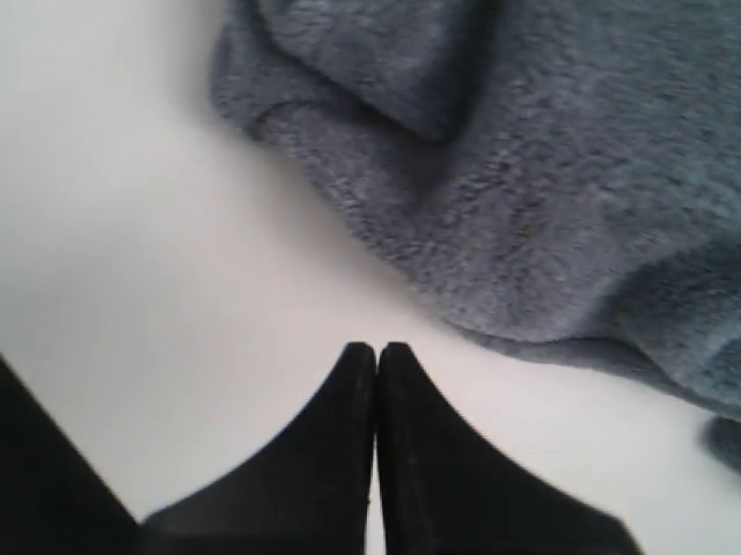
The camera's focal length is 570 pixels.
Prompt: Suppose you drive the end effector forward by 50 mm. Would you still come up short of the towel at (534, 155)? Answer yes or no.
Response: no

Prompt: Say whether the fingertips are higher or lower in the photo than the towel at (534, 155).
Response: In the photo, the fingertips appear lower than the towel at (534, 155).

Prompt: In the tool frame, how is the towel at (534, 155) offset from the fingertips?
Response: The gripper should go 3.8 cm to the right, 4.8 cm up and 3.6 cm forward.

